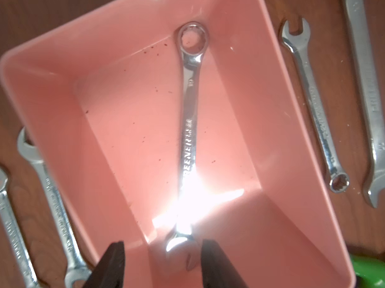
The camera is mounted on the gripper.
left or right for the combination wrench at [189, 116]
right
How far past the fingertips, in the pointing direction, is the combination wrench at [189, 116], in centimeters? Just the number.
13.8
